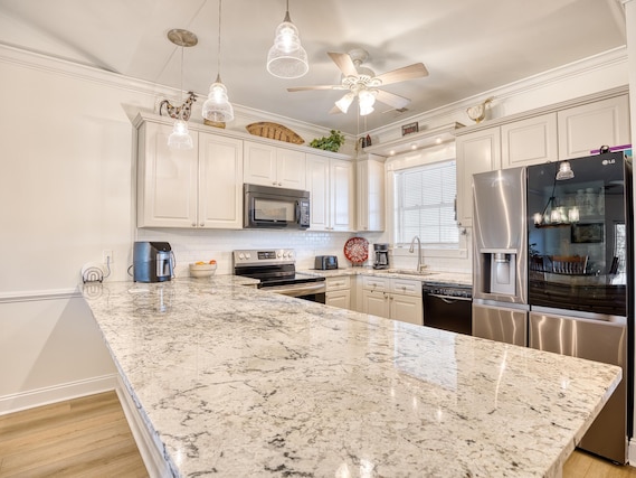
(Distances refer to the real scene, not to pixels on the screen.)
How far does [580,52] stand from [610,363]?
2.34 meters

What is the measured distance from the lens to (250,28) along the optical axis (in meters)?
2.37

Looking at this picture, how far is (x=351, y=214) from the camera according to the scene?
4317mm

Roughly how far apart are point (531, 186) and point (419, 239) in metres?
1.86

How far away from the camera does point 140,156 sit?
9.99ft

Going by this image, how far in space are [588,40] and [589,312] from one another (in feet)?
6.65

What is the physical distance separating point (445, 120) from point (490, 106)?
0.49 m

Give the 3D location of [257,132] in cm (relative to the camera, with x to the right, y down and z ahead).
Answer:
(-64, -115, 373)

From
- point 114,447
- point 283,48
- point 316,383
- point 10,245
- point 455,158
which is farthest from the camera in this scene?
point 455,158

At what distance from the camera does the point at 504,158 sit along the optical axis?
9.41 ft

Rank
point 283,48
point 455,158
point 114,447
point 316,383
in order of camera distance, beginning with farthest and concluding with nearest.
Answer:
point 455,158 > point 114,447 > point 283,48 > point 316,383

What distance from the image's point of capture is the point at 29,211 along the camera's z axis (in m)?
2.72

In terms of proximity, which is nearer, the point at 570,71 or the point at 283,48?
the point at 283,48

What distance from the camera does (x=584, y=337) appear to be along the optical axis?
191cm

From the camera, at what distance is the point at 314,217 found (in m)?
3.95

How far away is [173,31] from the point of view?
244 centimetres

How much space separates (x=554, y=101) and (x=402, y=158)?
164 centimetres

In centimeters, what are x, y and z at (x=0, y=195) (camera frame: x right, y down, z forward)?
(-233, -32, 263)

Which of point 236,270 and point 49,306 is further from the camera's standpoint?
point 236,270

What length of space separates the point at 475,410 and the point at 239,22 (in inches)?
101

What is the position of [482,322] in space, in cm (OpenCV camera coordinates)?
(119, 61, 242)

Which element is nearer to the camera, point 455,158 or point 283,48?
point 283,48

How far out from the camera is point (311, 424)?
586 mm
